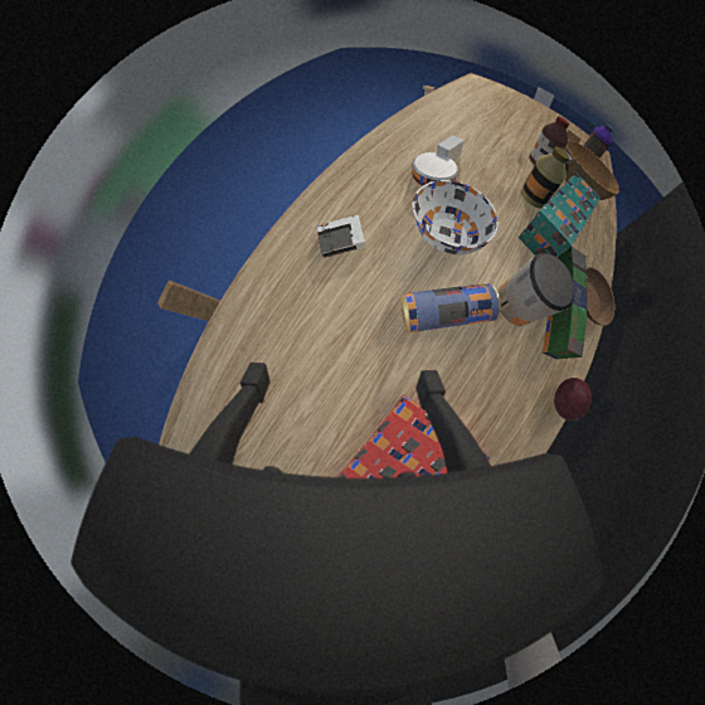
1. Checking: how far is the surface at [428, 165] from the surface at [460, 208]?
10.5 cm
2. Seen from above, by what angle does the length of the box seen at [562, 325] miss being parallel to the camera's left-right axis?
71 deg
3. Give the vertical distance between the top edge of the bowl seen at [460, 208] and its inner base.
6.5 cm
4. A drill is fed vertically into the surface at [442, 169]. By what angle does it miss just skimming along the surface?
90 deg
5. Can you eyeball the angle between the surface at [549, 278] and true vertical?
90 deg
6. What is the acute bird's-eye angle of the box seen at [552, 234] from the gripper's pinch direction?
43 deg
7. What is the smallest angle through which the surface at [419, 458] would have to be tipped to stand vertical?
90 deg
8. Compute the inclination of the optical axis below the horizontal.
79 deg
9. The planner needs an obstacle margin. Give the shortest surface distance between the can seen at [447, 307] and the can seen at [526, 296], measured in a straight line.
1.8 cm
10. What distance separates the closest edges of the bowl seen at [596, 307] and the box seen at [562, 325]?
1.3 cm
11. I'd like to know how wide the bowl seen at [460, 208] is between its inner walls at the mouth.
12.1 cm
